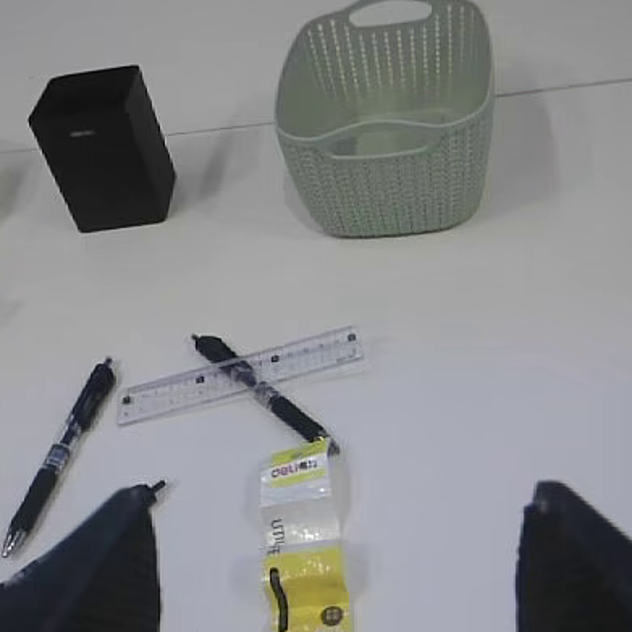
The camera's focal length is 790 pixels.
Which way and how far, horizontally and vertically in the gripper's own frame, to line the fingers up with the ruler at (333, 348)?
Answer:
0.008 meters to the right, then 0.137 meters down.
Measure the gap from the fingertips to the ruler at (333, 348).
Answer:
0.377 meters.
